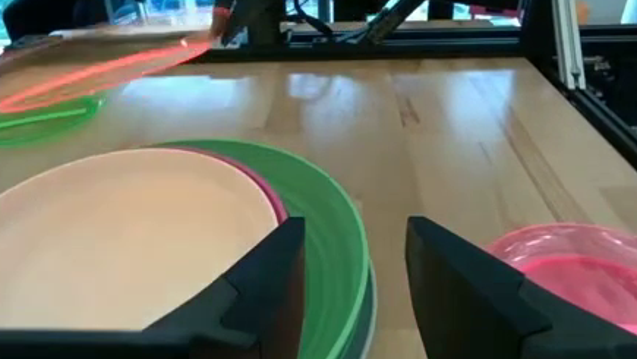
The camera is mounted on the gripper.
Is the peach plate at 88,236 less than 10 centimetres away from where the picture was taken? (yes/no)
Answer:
No
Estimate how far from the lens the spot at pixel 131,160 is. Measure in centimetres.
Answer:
Estimated at 31.5 centimetres.
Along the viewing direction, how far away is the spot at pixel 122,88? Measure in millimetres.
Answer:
Roughly 577 millimetres from the viewpoint.
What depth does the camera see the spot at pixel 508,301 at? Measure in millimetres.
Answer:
Around 68 millimetres.
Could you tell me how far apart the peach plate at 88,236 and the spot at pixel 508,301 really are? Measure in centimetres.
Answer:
Approximately 28.1 centimetres.
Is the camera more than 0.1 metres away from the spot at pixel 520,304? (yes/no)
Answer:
No
